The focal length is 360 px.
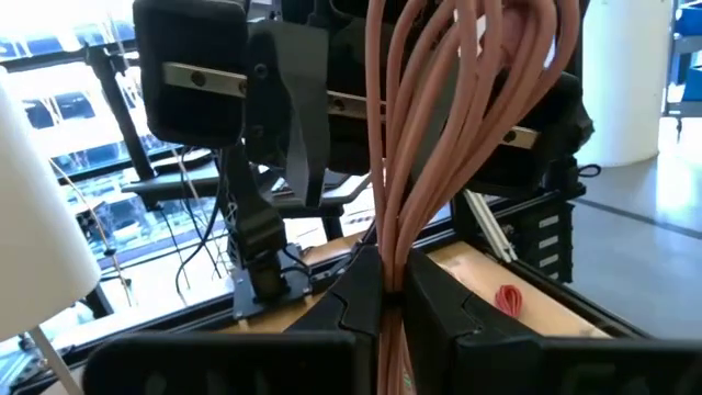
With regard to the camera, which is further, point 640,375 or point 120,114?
point 120,114

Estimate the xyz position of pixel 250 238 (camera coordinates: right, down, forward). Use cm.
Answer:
(-15.3, 5.5, 52.3)

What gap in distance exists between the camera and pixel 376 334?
2.46 inches

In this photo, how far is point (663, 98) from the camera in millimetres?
2731

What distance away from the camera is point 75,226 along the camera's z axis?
392 mm

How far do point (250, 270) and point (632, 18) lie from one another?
3177 mm

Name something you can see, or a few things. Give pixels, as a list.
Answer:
- pink cable [440, 121]

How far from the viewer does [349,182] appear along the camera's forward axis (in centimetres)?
90.0

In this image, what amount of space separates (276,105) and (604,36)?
3.265m

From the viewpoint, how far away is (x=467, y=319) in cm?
6.3

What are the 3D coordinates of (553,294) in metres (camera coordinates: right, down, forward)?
(0.270, 0.127, 0.478)

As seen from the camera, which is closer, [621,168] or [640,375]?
[640,375]

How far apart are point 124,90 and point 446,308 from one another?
1264 mm

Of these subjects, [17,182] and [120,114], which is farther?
[120,114]

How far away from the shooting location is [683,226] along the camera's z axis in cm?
197.2

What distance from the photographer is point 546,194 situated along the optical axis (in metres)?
0.706

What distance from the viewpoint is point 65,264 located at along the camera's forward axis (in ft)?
1.219

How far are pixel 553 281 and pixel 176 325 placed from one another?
588 millimetres
